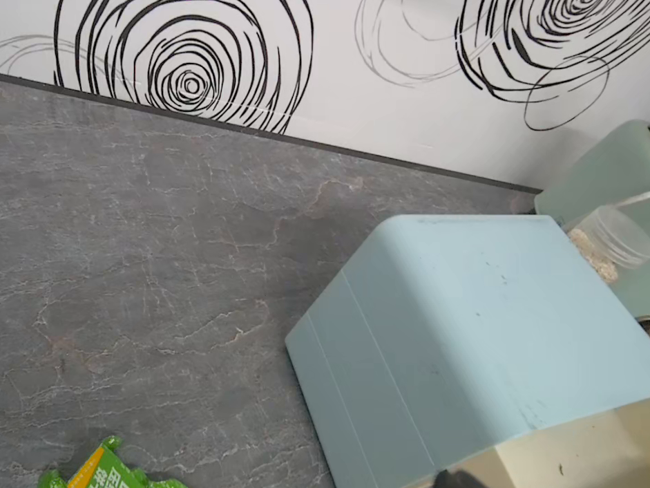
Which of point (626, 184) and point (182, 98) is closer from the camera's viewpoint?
point (182, 98)

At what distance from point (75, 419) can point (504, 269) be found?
0.30 meters

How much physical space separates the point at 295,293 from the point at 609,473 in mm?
250

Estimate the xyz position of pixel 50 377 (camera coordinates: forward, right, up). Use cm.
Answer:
(29.6, -19.5, -9.0)

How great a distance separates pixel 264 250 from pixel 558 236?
242mm

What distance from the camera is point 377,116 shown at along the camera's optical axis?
0.69 m

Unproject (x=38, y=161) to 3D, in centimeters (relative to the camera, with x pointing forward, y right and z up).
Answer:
(39.3, -27.5, 7.4)

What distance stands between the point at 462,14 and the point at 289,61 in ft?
0.73

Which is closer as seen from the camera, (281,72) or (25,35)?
(25,35)

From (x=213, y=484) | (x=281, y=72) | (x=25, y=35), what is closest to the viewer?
(x=213, y=484)

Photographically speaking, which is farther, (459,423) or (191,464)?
(191,464)

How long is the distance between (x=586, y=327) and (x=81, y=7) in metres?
0.52

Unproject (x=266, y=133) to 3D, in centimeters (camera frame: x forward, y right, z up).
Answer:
(59.9, -8.1, 13.5)

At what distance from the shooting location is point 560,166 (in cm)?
89.6

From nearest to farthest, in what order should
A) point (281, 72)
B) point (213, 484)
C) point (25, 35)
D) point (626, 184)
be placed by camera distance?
point (213, 484), point (25, 35), point (281, 72), point (626, 184)

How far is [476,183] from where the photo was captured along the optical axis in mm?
763

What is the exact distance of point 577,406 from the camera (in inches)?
11.26

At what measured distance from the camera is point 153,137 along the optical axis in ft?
1.60

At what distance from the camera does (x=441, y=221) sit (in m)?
0.33

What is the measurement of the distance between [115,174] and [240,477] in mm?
285

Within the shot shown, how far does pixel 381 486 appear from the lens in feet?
1.04

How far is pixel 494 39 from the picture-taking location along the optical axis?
67.2 centimetres

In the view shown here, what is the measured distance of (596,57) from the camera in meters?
0.76
